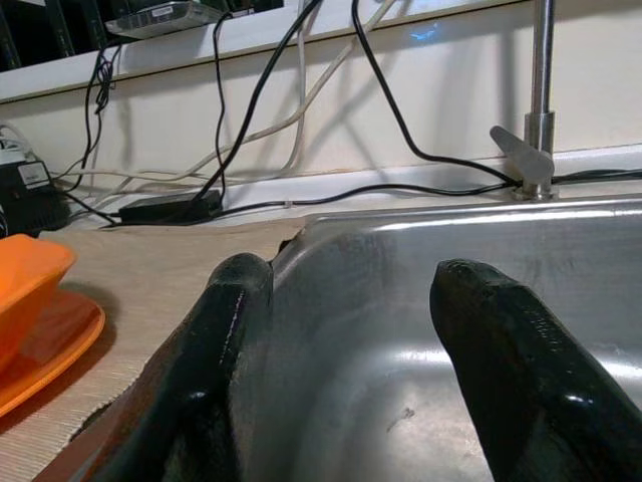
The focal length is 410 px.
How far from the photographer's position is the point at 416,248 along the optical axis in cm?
43.2

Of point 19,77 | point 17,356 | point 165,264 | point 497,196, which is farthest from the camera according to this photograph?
point 19,77

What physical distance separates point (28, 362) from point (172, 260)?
181mm

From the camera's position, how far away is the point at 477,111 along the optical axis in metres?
0.473

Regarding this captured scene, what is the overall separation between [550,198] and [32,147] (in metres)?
0.757

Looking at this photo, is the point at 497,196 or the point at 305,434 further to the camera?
the point at 497,196

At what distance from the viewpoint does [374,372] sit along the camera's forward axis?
0.441 meters

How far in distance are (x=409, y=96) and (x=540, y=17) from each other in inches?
6.00

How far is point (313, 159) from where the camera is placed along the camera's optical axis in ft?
1.788

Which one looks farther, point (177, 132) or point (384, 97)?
point (177, 132)

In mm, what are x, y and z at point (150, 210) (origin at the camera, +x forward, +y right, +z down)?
(551, -235, -36)

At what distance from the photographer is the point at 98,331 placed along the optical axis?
9.74 inches

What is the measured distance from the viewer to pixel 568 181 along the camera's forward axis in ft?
1.490

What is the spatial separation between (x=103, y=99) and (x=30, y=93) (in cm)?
20.1

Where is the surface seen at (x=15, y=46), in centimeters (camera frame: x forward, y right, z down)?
(61.6, -47.1, -29.1)

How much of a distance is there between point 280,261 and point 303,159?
0.722 feet

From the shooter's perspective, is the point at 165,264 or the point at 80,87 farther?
the point at 80,87

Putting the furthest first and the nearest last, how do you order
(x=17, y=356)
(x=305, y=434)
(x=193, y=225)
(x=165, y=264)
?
(x=193, y=225) > (x=165, y=264) > (x=305, y=434) > (x=17, y=356)

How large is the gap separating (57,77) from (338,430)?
60.7 cm

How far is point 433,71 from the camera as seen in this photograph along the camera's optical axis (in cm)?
46.8

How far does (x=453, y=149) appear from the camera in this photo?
1.626 ft

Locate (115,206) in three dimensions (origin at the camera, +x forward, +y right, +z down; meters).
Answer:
(0.622, -0.321, -0.047)

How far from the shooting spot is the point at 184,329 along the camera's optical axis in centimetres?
6.7
